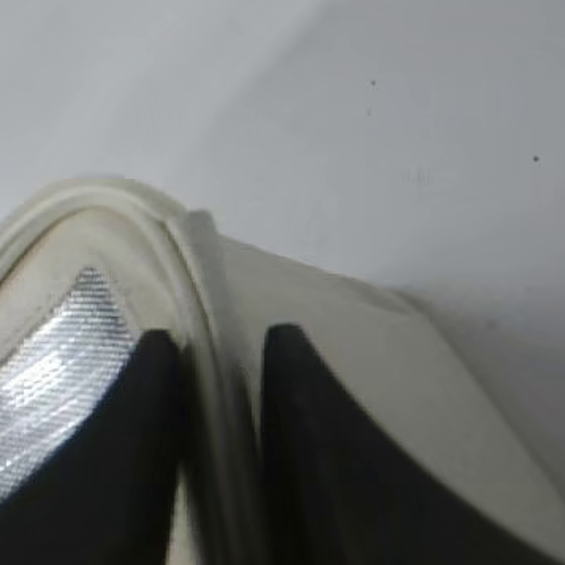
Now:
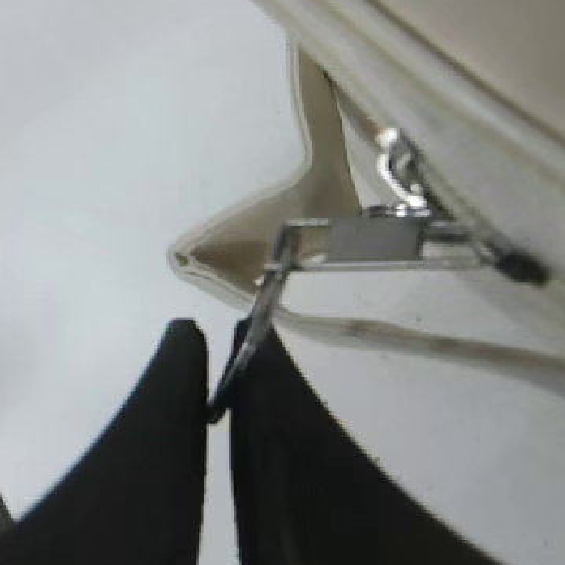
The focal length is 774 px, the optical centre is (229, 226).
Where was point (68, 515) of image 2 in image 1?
on the gripper
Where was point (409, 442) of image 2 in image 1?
out of view
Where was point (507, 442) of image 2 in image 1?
out of view
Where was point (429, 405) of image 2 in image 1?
out of view
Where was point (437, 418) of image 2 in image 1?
out of view
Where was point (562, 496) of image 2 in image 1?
out of view
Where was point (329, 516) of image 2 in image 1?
on the gripper
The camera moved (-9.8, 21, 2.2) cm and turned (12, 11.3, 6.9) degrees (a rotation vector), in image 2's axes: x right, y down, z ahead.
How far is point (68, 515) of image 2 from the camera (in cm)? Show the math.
In image 1: it moves with the camera, so can't triangulate
Depth: about 7.2 cm
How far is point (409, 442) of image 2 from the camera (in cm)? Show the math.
In image 1: out of view, so can't triangulate
Depth: about 20.4 cm
